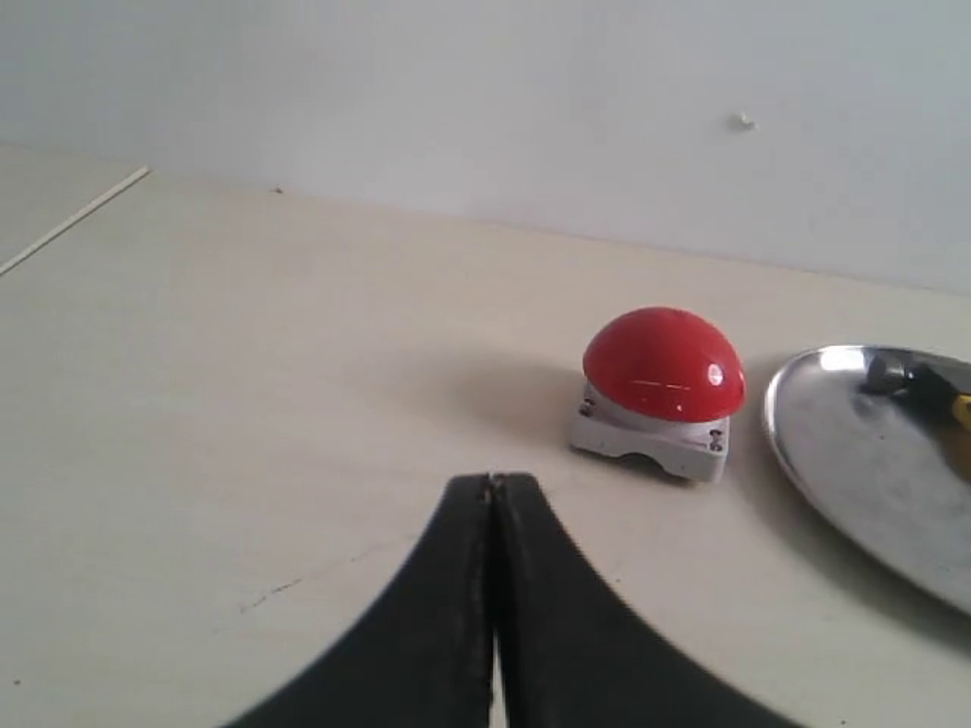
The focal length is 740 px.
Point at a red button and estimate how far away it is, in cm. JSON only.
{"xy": [663, 366], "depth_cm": 35.3}
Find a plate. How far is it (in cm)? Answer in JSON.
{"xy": [848, 455], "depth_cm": 43.5}
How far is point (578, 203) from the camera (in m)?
0.66
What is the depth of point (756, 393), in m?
0.49
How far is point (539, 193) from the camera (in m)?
0.66
